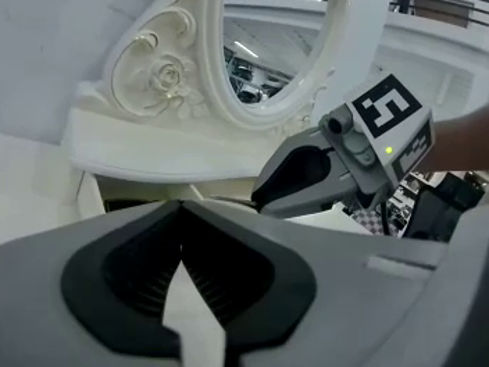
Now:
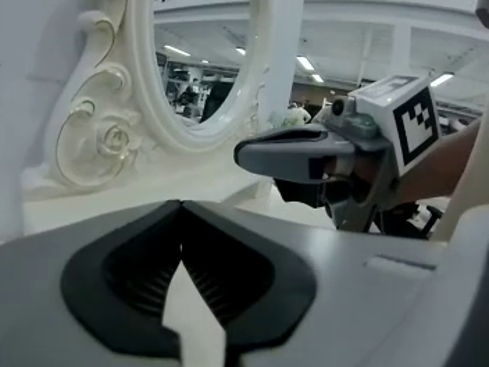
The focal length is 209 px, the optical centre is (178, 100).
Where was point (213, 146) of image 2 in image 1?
[257, 127]
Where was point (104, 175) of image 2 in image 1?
[150, 109]
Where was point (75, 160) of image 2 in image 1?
[128, 86]
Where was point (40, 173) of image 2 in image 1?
[95, 86]
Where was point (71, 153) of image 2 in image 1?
[126, 78]
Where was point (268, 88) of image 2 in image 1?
[329, 93]
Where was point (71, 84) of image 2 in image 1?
[141, 18]
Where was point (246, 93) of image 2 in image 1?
[304, 89]
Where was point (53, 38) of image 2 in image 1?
out of view
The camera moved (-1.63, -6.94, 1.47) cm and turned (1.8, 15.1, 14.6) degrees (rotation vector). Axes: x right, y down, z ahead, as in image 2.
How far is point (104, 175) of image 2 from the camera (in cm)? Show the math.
In image 1: (150, 109)
Lens distortion: too large to triangulate
Estimated depth ≈ 32.2 cm
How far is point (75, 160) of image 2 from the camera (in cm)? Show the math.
In image 1: (128, 86)
Lens distortion: too large to triangulate
Estimated depth ≈ 28.2 cm
